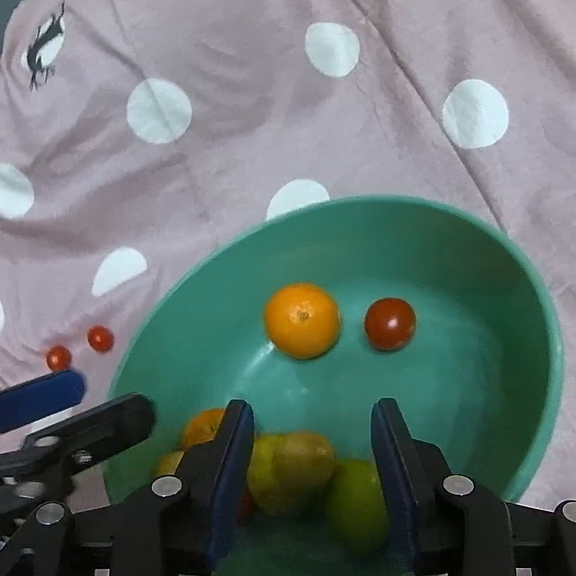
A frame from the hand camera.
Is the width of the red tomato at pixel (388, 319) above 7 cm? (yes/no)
No
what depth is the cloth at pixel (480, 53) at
30.3 cm
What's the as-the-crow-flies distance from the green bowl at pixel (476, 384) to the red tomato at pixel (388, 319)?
6.1 cm
